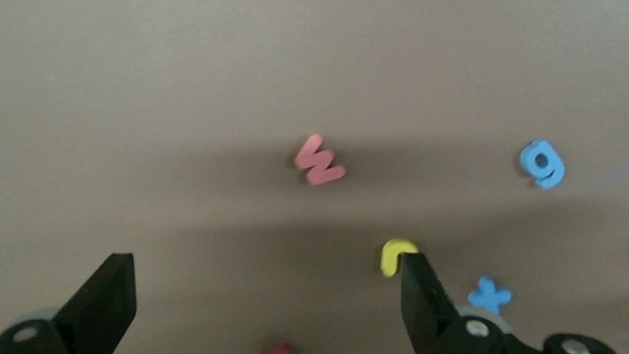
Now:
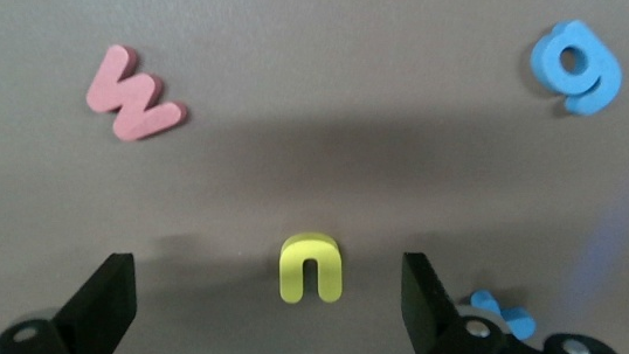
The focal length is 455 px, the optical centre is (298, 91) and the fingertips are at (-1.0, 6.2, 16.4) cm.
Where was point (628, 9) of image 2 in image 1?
[570, 135]
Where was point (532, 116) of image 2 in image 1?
[518, 186]
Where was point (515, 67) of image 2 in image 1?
[511, 161]
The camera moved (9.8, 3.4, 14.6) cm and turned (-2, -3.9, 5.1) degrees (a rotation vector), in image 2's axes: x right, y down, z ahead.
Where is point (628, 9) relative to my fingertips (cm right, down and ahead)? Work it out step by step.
Match in image 1: (570, 135)
Lens distortion: small
Without the rotation = (570, 135) rotated by (2, 3.9, -5.1) degrees = (616, 94)
Disparity in y = 94 - 9 = 85 px
Pixels from centre = 94 - 91 = 3 px
Depth = (focal length * move down - pixels from centre * move ahead) / disparity = (455 * 3.4 - 3 * 14.6) / 85 = (1547 - 43.8) / 85 = 1503.2 / 85 = 17.7 cm
Right of the camera: about 13.0 cm
Down from the camera: about -3.2 cm
From the fingertips = (right, down, depth) - fingertips = (13.0, -3.2, 17.7) - (-1.0, 6.2, 16.4) = (14.0, -9.4, 1.3) cm
Would the fingertips close on that exact spot? no
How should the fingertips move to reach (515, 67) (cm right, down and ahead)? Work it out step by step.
Match in image 1: (511, 161)
Lens distortion: small
Without the rotation = (511, 161) rotated by (2, 3.9, -5.1) degrees = (554, 126)
Disparity in y = 126 - 67 = 59 px
Pixels from centre = 126 - 91 = 35 px
Depth = (focal length * move down - pixels from centre * move ahead) / disparity = (455 * 3.4 - 35 * 14.6) / 59 = (1547 - 511) / 59 = 1036 / 59 = 17.6 cm
Right of the camera = (x - centre x) * depth / focal length = (515 - 298) * 17.6 / 455 = 8.4 cm
Down from the camera = (y - centre y) * depth / focal length = (67 - 91) * 17.6 / 455 = -0.9 cm
From the fingertips = (right, down, depth) - fingertips = (8.4, -0.9, 17.6) - (-1.0, 6.2, 16.4) = (9.4, -7.1, 1.2) cm
Would the fingertips close on that exact spot? no
